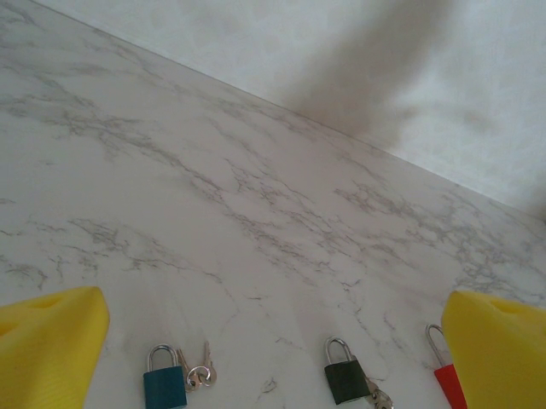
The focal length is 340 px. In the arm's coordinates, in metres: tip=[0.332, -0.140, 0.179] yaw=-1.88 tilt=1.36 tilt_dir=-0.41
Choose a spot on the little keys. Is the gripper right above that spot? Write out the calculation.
Little keys: at (201, 372)
Where the gripper would land: below the picture
Offset right in the picture ≈ 0.021 m
Offset up in the picture ≈ 0.039 m
Picture right, in the arm's axes = (cos(yaw), sin(yaw)) = (cos(-1.88), sin(-1.88)) = (-0.304, -0.953)
Picture up, in the arm's axes = (-sin(yaw), cos(yaw)) = (0.953, -0.304)
Move = offset right · picture right + offset up · picture up = 0.021 · (-0.304, -0.953) + 0.039 · (0.953, -0.304) = (0.031, -0.032) m
Target = tip + move = (0.332, -0.140) + (0.031, -0.032) = (0.363, -0.172) m
Length of the move = √(0.031² + (-0.032)²) = 0.045 m
Lined up (within 0.02 m)? 0.045 ≥ 0.02, so no
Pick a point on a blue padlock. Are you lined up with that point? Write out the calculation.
Blue padlock: at (165, 388)
Where the gripper would land: below the picture
Offset right in the picture ≈ -0.003 m
Offset up in the picture ≈ 0.022 m
Picture right, in the arm's axes = (cos(yaw), sin(yaw)) = (cos(-1.88), sin(-1.88)) = (-0.304, -0.953)
Picture up, in the arm's axes = (-sin(yaw), cos(yaw)) = (0.953, -0.304)
Move = offset right · picture right + offset up · picture up = -0.003 · (-0.304, -0.953) + 0.022 · (0.953, -0.304) = (0.022, -0.004) m
Target = tip + move = (0.332, -0.140) + (0.022, -0.004) = (0.354, -0.144) m
Length of the move = √(0.022² + (-0.004)²) = 0.022 m
Lined up (within 0.02 m)? 0.022 ≥ 0.02, so no
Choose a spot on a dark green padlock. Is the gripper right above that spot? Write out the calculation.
Dark green padlock: at (346, 382)
Where the gripper would land: below the picture
Offset right in the picture ≈ 0.135 m
Offset up in the picture ≈ 0.046 m
Picture right, in the arm's axes = (cos(yaw), sin(yaw)) = (cos(-1.88), sin(-1.88)) = (-0.304, -0.953)
Picture up, in the arm's axes = (-sin(yaw), cos(yaw)) = (0.953, -0.304)
Move = offset right · picture right + offset up · picture up = 0.135 · (-0.304, -0.953) + 0.046 · (0.953, -0.304) = (0.003, -0.143) m
Target = tip + move = (0.332, -0.140) + (0.003, -0.143) = (0.335, -0.283) m
Length of the move = √(0.003² + (-0.143)²) = 0.143 m
Lined up (within 0.02 m)? 0.143 ≥ 0.02, so no
